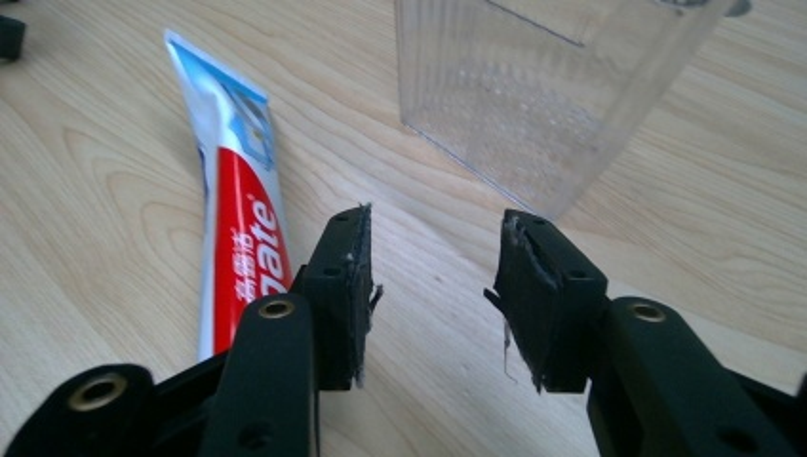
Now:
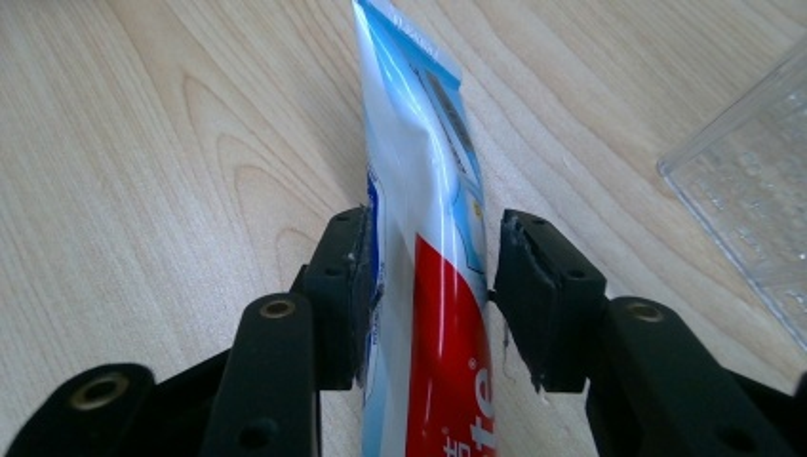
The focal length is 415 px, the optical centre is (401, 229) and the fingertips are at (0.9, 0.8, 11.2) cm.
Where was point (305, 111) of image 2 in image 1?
[159, 134]
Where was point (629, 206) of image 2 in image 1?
[385, 144]
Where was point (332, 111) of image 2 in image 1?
[178, 130]
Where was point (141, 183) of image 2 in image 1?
[30, 198]
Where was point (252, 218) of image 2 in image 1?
[122, 202]
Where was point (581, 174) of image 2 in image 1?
[353, 133]
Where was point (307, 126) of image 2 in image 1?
[161, 142]
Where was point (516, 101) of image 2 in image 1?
[306, 104]
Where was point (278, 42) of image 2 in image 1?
[137, 100]
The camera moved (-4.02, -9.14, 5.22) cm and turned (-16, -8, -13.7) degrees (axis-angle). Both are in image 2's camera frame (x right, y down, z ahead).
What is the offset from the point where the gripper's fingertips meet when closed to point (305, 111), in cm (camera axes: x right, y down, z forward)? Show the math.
Match in image 1: (159, 134)
Lens distortion: small
Corrected for the turn = (159, 134) rotated by (16, 8, 13.7) degrees = (250, -41)
Disparity in y = -41 - 111 = -152 px
Pixels from centre = -41 - 229 = -270 px
Depth = (focal length * move down - pixels from centre * move ahead) / disparity = (415 * (-9.14) - (-270) * 5.22) / (-152) = (-3793.1 - (-1409.4)) / (-152) = -2383.7 / (-152) = 15.7 cm
Right of the camera = (x - centre x) * depth / focal length = (305 - 401) * 15.7 / 415 = -3.6 cm
Down from the camera = (y - centre y) * depth / focal length = (111 - 229) * 15.7 / 415 = -4.5 cm
Offset = (right, down, depth) - fingertips = (-3.6, -4.5, 15.7) - (0.9, 0.8, 11.2) = (-4.5, -5.3, 4.5) cm
Would the fingertips close on that exact spot? no
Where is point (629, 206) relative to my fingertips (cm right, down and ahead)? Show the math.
Match in image 1: (385, 144)
Lens distortion: small
Corrected for the turn = (385, 144) rotated by (16, 8, 13.7) degrees = (482, 18)
Disparity in y = 18 - 206 = -188 px
Pixels from centre = 18 - 229 = -211 px
Depth = (focal length * move down - pixels from centre * move ahead) / disparity = (415 * (-9.14) - (-211) * 5.22) / (-188) = (-3793.1 - (-1101.42)) / (-188) = -2691.68 / (-188) = 14.3 cm
Right of the camera = (x - centre x) * depth / focal length = (629 - 401) * 14.3 / 415 = 7.9 cm
Down from the camera = (y - centre y) * depth / focal length = (206 - 229) * 14.3 / 415 = -0.8 cm
Offset = (right, down, depth) - fingertips = (7.9, -0.8, 14.3) - (0.9, 0.8, 11.2) = (7.0, -1.6, 3.1) cm
Would the fingertips close on that exact spot? no
